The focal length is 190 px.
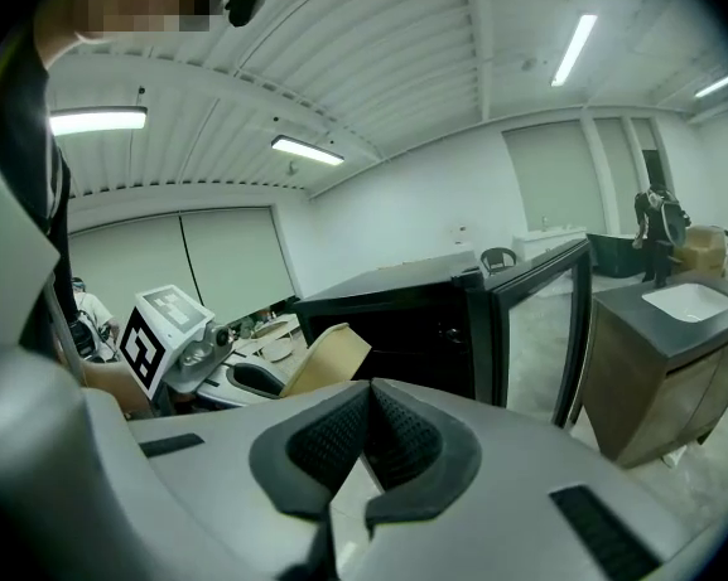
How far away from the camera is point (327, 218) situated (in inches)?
162.65

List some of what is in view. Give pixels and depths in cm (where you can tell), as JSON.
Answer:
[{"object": "fridge", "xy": [401, 313]}, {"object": "white sink", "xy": [686, 299]}, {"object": "container", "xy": [326, 357], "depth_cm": 17.6}]

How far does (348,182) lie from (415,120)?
1.816 metres

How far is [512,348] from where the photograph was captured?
0.624 feet

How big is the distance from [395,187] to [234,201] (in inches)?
115.91

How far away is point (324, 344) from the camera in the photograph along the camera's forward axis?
0.597 ft

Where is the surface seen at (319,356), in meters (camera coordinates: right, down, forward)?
(-0.042, 0.062, 0.174)

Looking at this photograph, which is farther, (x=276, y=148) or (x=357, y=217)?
(x=357, y=217)

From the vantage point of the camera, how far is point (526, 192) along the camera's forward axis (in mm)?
2256

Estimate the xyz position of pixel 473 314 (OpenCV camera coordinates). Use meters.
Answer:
(0.129, 0.029, 0.204)

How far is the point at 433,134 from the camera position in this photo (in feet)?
8.406

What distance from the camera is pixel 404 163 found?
10.026 ft

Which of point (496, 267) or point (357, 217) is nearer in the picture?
point (496, 267)

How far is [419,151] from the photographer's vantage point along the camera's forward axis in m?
2.874

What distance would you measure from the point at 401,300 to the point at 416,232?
10.883ft

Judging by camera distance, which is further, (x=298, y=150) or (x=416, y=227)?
(x=416, y=227)

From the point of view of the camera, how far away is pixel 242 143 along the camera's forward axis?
1.880 meters

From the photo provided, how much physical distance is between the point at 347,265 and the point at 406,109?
311.6 cm
